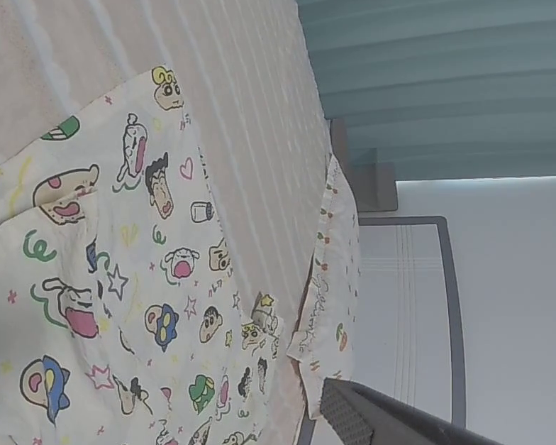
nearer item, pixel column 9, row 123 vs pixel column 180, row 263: Pixel column 9, row 123
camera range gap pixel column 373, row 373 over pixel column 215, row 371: 74cm
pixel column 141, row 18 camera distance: 30cm
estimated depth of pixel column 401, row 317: 130cm
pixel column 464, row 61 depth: 147cm
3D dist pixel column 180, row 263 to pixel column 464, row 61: 159cm
